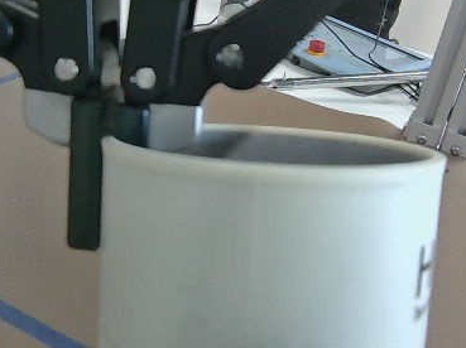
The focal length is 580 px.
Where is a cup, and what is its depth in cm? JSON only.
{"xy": [268, 251], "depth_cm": 9.7}
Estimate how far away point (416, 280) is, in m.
0.107
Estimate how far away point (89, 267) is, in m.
0.355
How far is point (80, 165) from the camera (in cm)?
13.2
